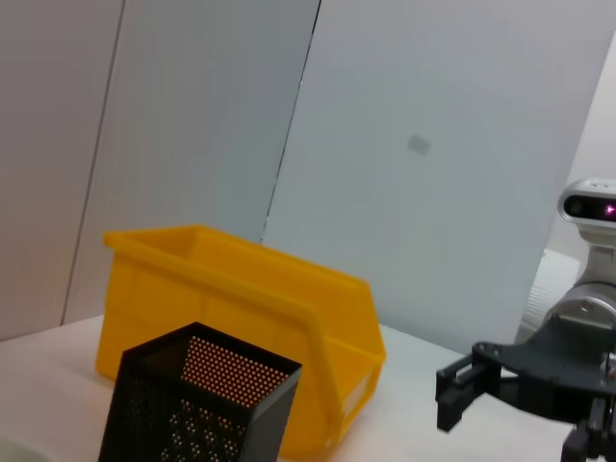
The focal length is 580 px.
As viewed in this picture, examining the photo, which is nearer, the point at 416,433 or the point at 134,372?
the point at 134,372

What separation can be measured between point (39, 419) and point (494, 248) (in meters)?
0.63

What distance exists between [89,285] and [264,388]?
0.32m

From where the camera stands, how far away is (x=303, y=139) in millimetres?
902

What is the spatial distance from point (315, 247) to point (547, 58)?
1.369 ft

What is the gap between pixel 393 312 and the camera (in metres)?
0.88

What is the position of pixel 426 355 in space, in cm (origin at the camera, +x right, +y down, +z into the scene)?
(16.3, 15.9, 76.4)

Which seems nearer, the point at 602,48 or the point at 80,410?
the point at 80,410

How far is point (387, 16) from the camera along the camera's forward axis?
0.85m

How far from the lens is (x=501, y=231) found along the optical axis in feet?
2.71

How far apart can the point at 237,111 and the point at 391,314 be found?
37.8cm

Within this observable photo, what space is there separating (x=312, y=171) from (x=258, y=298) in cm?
50.9

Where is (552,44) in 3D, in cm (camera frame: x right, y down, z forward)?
(33.4, -25.2, 78.8)

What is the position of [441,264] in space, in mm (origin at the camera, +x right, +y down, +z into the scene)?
(204, 45, 856)

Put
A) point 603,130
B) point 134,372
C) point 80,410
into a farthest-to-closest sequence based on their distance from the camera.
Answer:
1. point 603,130
2. point 80,410
3. point 134,372

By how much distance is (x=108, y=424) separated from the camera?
0.29 meters

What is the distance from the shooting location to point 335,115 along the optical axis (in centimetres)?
88.4

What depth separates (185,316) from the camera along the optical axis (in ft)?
1.46

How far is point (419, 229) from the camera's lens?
2.823ft

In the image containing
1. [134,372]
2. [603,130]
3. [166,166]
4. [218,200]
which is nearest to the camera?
[134,372]

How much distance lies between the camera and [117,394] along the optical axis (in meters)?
0.28

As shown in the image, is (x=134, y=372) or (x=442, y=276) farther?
(x=442, y=276)

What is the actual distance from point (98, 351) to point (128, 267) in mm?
82
